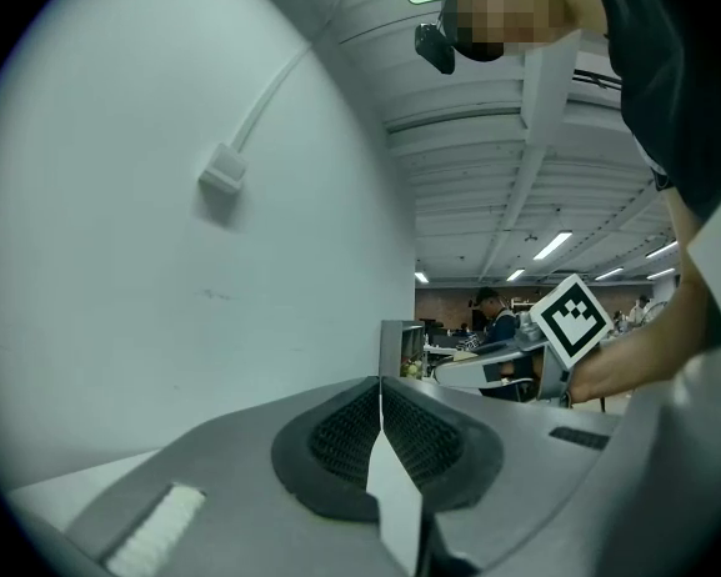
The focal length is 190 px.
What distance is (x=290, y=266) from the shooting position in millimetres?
548

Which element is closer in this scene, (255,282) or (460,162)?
(255,282)

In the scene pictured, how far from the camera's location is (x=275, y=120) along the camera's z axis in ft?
1.432

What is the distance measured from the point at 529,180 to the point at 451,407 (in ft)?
7.726

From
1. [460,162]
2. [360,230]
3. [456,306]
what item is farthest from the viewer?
[456,306]

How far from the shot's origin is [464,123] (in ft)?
3.495

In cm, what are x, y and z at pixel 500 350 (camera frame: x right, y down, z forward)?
(15.1, 6.9, 16.9)

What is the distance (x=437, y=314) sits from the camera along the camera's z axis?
538.1 cm

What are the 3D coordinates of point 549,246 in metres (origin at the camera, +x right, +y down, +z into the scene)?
(3.155, -0.701, 2.257)

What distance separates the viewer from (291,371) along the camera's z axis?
539 mm

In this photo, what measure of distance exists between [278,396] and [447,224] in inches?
124.18

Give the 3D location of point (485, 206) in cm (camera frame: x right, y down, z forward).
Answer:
(172.7, -114.8, 217.6)

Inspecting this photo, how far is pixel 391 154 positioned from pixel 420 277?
403.7 centimetres

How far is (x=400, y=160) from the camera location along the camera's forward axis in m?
1.667

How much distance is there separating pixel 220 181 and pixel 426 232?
333.4cm

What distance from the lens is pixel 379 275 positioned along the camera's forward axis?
114.9 centimetres

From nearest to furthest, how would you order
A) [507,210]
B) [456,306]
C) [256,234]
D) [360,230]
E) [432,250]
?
[256,234]
[360,230]
[507,210]
[432,250]
[456,306]

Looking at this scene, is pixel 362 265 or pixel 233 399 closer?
pixel 233 399

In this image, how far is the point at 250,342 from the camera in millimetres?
427

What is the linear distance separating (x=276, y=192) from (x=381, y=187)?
921mm

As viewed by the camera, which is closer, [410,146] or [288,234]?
[288,234]

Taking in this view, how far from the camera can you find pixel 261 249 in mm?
459

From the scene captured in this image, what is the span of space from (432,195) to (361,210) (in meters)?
1.702
